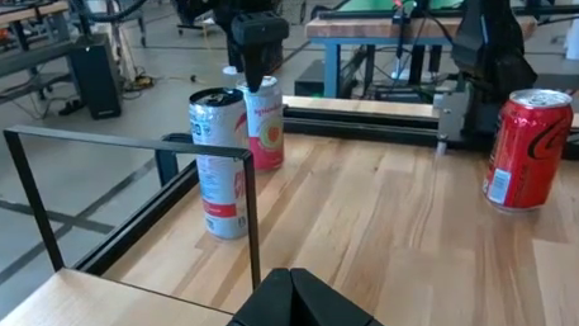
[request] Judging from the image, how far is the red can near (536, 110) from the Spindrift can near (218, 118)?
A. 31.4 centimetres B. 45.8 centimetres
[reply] A. 31.4 centimetres
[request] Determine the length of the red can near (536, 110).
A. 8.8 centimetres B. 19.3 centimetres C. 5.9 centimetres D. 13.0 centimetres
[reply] D. 13.0 centimetres
